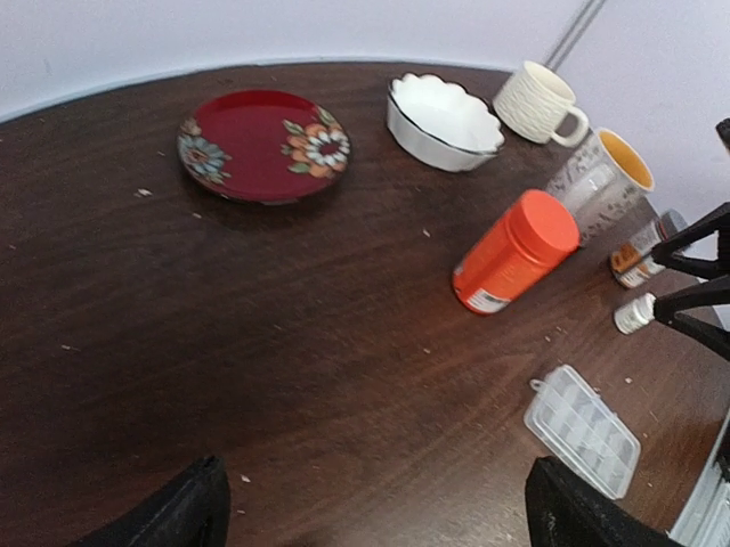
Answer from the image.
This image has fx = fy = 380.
At what distance from the camera does the cream mug at <541, 104> appear? Say it as you would aloud.
forty-five centimetres
Distance between the cream mug at <541, 104> and the point at <242, 359> please
Say it as you would aloud.
forty-eight centimetres
Say which is nearer to the lens: the organizer at <582, 431> or the white scalloped bowl at <444, 114>.
the organizer
Could you estimate how far the point at <399, 376> is from the camera? Say it as you would aloud.
twenty-seven centimetres
